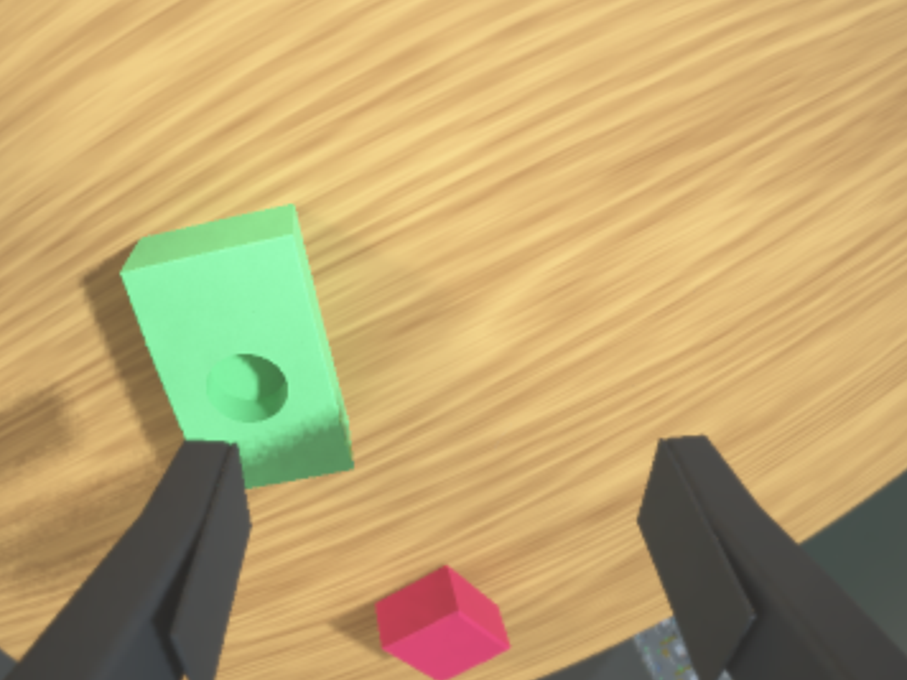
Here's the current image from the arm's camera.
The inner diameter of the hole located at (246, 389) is 0.8 inches.
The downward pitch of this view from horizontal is 57 deg.
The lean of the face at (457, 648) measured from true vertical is 90 deg.
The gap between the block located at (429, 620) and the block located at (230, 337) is 3.2 inches.
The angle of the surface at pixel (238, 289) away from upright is 90 deg.
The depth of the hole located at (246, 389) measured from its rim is 0.4 inches.
